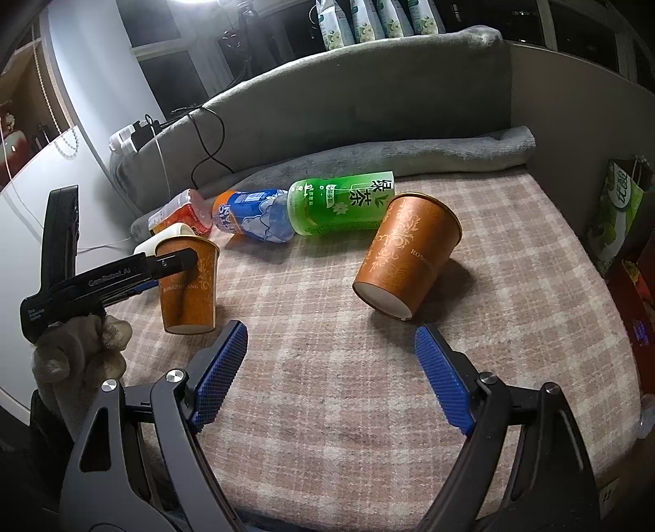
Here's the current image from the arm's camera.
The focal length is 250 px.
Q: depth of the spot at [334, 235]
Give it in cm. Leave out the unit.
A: 29.1
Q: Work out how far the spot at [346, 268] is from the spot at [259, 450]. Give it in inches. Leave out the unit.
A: 7.3
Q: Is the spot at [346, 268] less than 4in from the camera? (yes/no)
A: no
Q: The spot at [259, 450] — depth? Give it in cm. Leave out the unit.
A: 14.4
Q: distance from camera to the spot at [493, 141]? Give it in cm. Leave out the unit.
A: 25.9
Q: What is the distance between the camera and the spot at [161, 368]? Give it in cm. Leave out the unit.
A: 22.4
